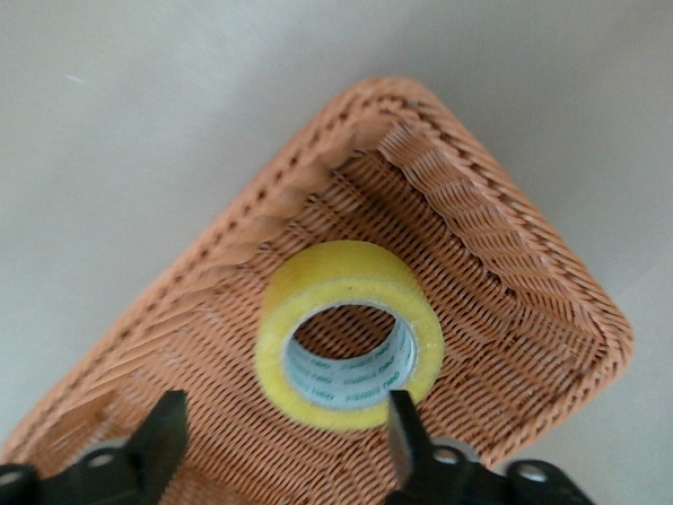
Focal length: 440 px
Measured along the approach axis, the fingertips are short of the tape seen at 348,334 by 147 mm.
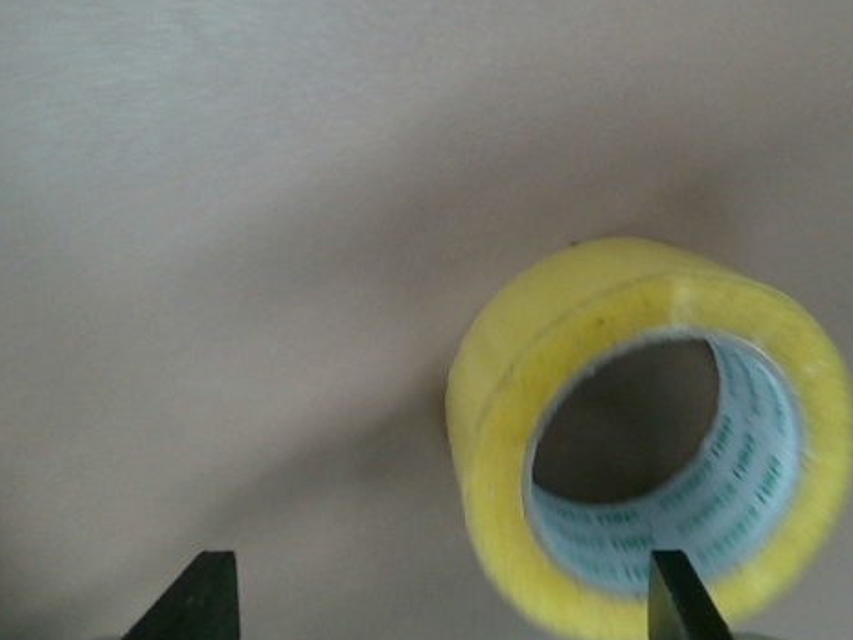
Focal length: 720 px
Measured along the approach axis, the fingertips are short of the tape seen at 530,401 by 8 mm.
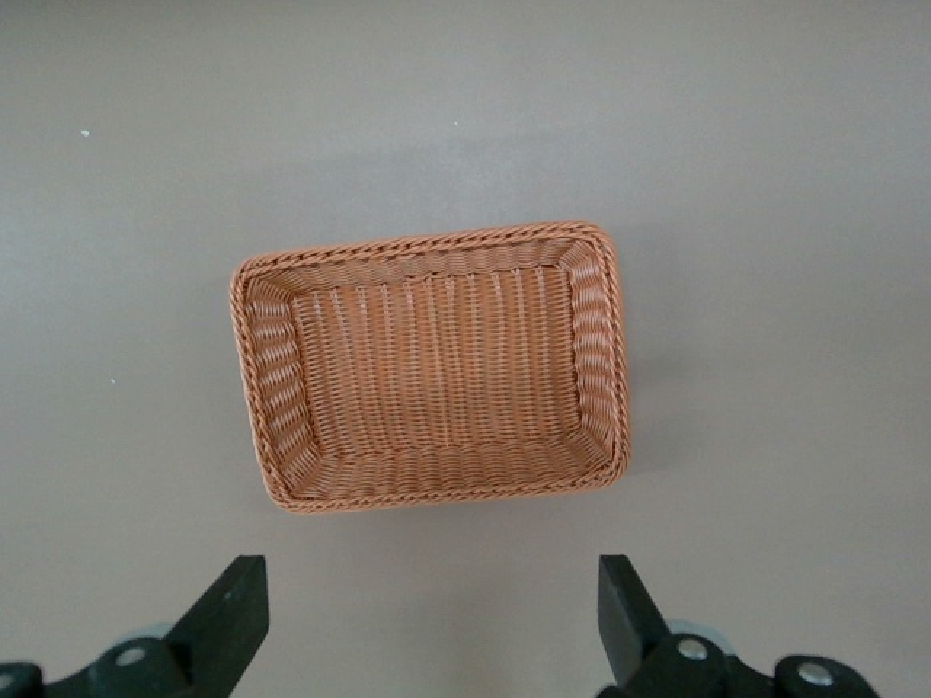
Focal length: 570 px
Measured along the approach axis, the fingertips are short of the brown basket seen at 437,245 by 340 mm.
